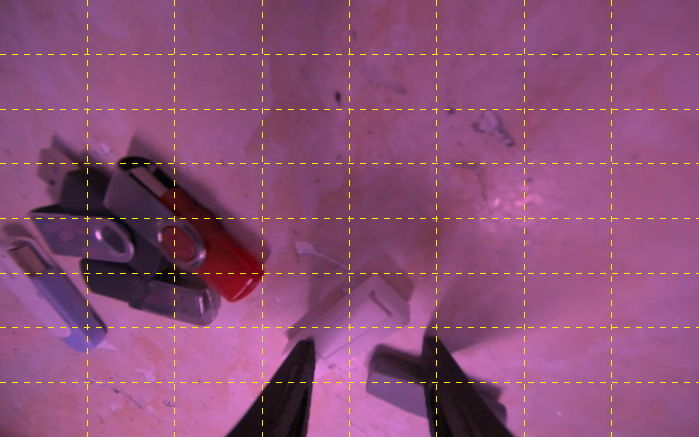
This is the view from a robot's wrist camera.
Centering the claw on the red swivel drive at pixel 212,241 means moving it 4.8 cm to the left and 4.4 cm up.
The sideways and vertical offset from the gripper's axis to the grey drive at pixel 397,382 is 1.6 cm to the right and 1.0 cm down.
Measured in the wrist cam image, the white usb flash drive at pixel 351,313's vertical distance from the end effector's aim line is 2.3 cm up.
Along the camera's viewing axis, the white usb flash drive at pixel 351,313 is 8.3 cm out.
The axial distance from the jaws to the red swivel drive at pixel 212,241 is 0.6 cm.
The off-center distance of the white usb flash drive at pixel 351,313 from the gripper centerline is 0.2 cm to the left.
